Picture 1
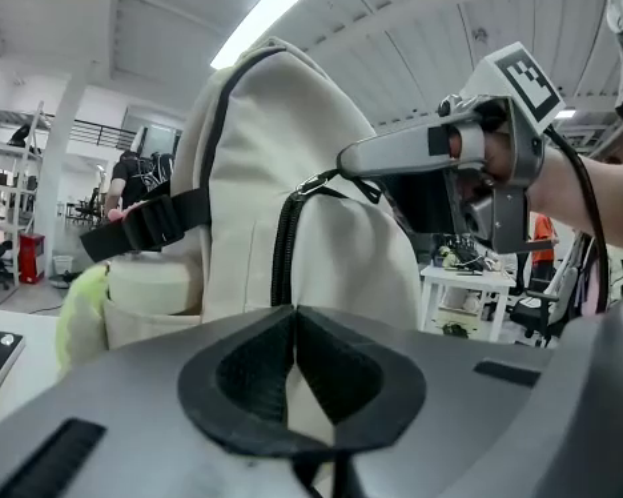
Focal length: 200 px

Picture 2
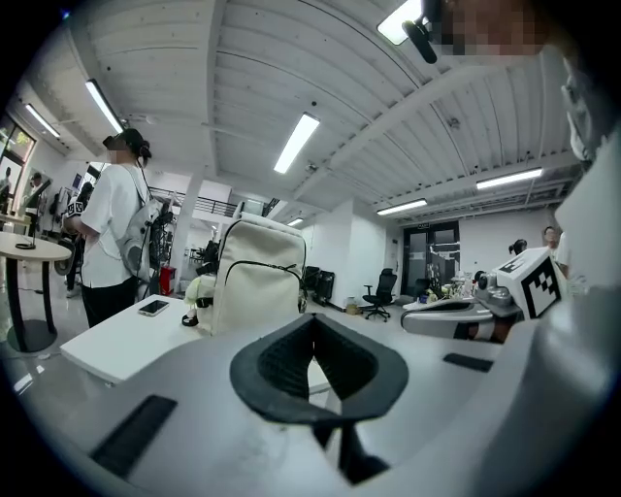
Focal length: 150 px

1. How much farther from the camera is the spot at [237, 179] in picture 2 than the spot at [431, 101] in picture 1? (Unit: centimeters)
93 centimeters
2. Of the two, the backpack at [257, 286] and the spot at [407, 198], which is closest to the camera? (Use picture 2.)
the backpack at [257, 286]
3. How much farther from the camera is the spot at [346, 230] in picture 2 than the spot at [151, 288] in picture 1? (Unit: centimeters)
348 centimeters
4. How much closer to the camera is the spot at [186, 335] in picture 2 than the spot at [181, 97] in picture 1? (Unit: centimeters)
177 centimeters
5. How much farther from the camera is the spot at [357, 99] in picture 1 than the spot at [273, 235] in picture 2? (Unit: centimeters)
191 centimeters
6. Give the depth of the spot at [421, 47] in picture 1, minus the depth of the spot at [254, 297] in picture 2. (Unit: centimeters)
90 centimeters
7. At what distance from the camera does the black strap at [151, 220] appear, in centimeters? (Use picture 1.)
10 centimeters
